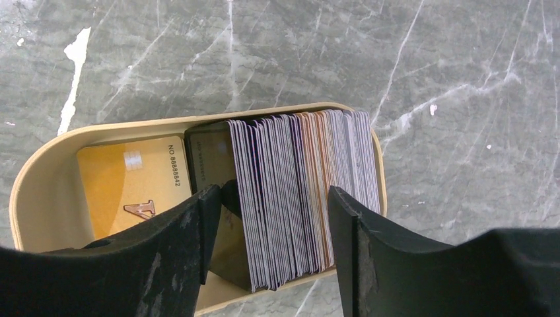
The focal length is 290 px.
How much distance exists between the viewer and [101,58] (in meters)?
0.17

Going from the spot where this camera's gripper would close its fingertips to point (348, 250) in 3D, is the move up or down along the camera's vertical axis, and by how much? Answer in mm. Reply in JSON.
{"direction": "down", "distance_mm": 18}

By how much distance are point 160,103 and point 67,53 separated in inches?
2.18

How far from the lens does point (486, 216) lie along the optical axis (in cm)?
27.3

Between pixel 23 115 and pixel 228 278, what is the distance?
145 mm

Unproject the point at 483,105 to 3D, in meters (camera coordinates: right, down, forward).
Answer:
(0.188, -0.048, 0.269)

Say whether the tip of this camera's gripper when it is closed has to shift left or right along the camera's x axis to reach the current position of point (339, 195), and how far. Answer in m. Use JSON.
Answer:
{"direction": "right", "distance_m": 0.030}

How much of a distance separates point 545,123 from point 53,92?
1.403ft

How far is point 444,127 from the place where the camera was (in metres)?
0.26

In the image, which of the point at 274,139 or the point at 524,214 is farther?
the point at 524,214

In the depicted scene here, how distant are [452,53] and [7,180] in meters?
0.34

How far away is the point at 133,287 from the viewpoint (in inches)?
2.66

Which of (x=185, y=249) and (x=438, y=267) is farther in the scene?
(x=185, y=249)

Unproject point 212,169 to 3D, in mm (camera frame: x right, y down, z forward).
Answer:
(-39, 7, 154)

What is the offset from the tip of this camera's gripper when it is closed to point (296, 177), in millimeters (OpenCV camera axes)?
(12, -8, -2)

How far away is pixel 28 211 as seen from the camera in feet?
0.41

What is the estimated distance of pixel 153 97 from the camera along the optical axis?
0.583ft

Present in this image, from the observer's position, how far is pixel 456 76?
25.8 cm

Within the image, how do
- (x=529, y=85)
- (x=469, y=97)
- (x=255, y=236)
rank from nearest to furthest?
(x=255, y=236), (x=469, y=97), (x=529, y=85)

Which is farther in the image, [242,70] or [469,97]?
[469,97]

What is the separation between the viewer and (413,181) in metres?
0.24

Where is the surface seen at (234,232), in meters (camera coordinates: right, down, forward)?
(-0.026, 0.038, 0.145)

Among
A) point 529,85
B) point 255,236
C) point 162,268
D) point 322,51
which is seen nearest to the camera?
point 162,268

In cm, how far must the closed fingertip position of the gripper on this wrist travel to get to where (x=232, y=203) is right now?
2.2

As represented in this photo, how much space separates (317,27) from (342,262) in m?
0.17

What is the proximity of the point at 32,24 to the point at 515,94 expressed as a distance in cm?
39.1

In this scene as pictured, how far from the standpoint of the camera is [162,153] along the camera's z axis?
0.581ft
